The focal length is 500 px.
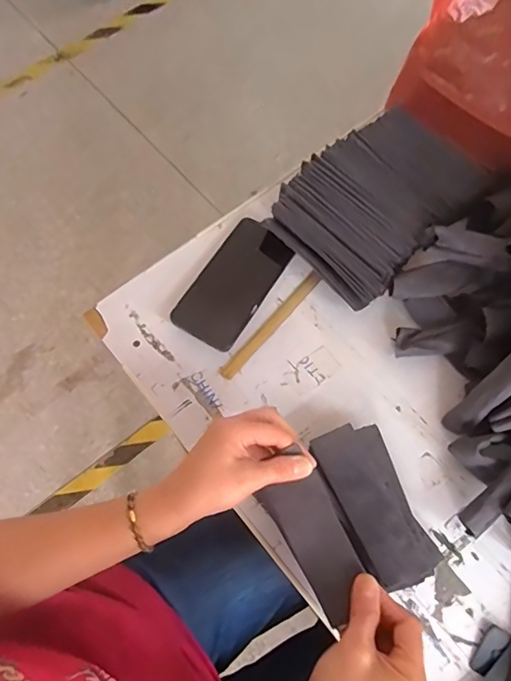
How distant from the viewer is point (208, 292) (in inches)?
22.77

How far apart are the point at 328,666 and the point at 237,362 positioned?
1.020 feet

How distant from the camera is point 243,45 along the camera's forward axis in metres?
2.018

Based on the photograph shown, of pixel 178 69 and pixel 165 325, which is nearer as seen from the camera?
pixel 165 325

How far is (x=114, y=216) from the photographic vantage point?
1.583 meters

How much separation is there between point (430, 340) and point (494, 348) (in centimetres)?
6.3

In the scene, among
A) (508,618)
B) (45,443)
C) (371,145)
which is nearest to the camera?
(508,618)

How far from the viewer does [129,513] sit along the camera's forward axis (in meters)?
0.378

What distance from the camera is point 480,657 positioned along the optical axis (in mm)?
418

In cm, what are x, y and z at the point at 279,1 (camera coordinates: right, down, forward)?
(9.1, -128.1, 211.2)

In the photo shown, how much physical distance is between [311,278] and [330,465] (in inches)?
9.10

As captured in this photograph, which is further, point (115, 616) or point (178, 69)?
point (178, 69)

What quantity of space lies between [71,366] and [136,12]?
5.074 ft

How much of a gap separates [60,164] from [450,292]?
1.564 meters

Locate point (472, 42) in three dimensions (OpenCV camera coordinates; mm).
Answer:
(225, -302, 564)

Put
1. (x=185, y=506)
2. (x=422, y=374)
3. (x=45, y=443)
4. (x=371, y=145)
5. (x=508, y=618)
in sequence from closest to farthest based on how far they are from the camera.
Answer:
1. (x=185, y=506)
2. (x=508, y=618)
3. (x=422, y=374)
4. (x=371, y=145)
5. (x=45, y=443)

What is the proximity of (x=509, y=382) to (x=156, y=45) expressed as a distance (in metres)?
2.020

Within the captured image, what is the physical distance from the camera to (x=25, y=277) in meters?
1.528

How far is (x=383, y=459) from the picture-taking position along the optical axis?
1.552ft

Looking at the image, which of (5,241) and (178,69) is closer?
(5,241)

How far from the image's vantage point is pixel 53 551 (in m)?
0.357

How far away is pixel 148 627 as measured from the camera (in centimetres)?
43.0

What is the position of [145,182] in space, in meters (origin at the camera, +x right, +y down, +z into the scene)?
(-0.345, -0.475, 1.621)
